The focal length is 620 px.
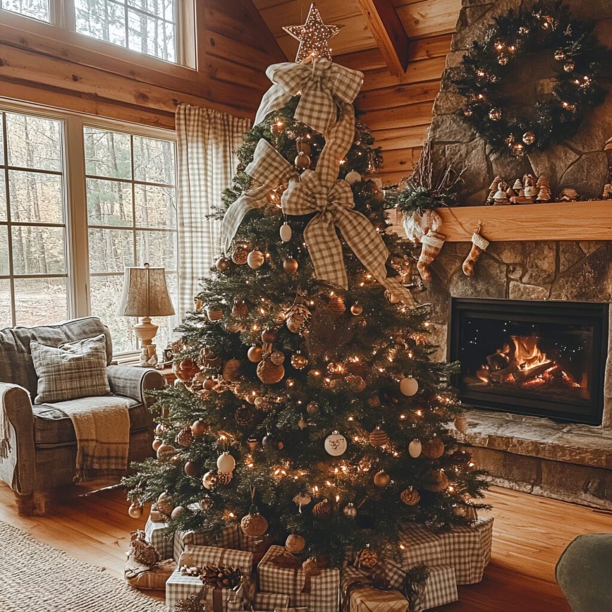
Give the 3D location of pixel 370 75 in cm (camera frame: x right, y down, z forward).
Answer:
(51, -180, 482)

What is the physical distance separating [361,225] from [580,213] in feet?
5.58

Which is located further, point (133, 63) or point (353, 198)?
point (133, 63)

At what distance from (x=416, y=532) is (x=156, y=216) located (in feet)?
10.2

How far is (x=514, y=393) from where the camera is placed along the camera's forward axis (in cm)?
362

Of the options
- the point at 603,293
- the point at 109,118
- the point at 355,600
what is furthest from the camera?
the point at 109,118

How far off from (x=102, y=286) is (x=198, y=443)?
2.26 m

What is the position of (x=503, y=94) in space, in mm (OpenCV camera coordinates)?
(1125, -1207, 3514)

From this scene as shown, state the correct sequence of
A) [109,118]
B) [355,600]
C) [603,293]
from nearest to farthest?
[355,600]
[603,293]
[109,118]

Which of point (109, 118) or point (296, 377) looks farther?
point (109, 118)

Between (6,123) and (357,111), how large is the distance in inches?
98.7

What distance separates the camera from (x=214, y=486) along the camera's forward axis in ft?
6.99

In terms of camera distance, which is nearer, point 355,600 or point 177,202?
point 355,600

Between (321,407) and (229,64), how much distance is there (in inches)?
144

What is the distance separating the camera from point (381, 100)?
15.7 feet

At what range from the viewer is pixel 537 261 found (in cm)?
345

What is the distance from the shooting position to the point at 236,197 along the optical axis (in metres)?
2.24

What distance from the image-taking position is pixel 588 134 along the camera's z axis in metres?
3.28

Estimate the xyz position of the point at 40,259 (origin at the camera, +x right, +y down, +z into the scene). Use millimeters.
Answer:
(-1664, -291, 3873)

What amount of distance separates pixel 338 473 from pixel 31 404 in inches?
66.4

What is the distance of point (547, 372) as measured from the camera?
3.53m

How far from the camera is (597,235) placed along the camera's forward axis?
3.19 meters

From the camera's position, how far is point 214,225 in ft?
15.4
